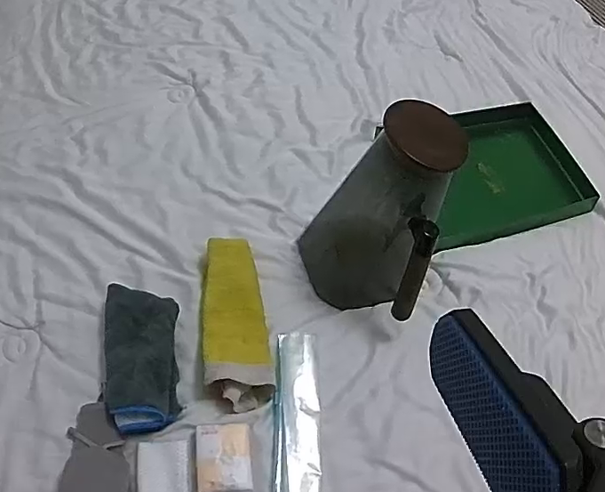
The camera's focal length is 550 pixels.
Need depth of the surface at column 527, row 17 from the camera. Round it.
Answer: ~92 cm.
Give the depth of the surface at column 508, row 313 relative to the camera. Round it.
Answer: ~55 cm.
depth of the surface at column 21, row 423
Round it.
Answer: ~41 cm.
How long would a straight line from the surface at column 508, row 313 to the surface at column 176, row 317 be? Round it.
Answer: ~34 cm.
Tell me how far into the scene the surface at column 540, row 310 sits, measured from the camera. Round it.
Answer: ~56 cm.
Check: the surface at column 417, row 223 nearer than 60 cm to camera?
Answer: Yes.
